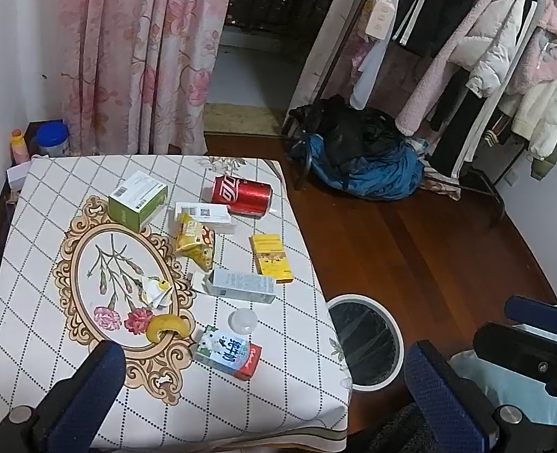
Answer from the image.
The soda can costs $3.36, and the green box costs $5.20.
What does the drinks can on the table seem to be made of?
The drinks can seems to be made of thin metal.
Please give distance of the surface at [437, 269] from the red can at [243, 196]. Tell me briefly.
Close to 111.3 cm.
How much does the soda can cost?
The soda can costs $3.36.
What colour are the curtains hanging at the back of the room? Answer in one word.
Pink
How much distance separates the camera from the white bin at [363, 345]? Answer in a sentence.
I'd estimate 86.6 cm.
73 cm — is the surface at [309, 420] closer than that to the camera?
Yes.
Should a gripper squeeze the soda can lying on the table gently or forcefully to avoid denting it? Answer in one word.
Gently
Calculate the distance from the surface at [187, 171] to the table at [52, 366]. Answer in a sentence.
It comes to 46.7 cm.
